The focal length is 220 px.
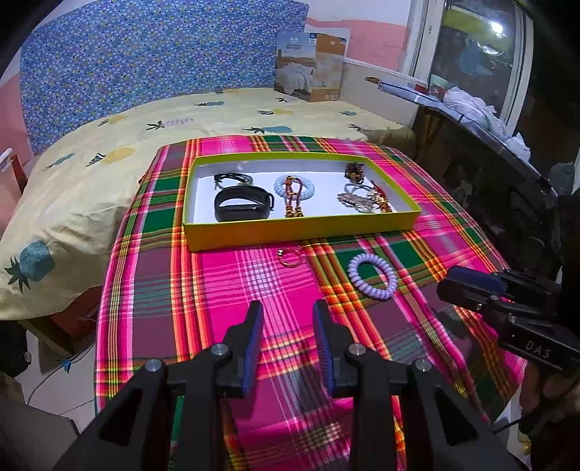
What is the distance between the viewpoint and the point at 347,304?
0.608ft

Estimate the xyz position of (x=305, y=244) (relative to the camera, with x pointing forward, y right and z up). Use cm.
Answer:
(22.9, 1.9, 0.5)

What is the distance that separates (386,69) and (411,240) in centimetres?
143.4

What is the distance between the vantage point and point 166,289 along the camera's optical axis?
0.556 feet

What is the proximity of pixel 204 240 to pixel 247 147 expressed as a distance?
0.262 meters

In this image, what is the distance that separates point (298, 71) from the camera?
1.140m

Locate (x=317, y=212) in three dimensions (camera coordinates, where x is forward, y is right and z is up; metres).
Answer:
(0.264, 0.037, 0.043)

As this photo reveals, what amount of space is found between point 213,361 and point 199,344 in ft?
0.291

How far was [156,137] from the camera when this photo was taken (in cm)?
58.9

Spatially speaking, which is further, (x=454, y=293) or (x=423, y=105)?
(x=423, y=105)

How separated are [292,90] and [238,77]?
1.295ft

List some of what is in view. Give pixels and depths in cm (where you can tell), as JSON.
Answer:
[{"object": "small gold ring", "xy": [289, 256]}, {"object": "yellow-green tray", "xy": [300, 232], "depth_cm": 21.8}, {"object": "black band", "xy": [243, 204]}]

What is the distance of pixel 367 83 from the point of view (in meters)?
1.135

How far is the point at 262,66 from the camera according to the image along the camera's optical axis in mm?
1198

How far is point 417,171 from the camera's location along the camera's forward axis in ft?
1.428

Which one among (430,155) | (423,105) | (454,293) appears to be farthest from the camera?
(430,155)

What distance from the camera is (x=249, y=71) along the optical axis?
1.179 m

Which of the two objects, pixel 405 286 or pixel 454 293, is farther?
pixel 405 286
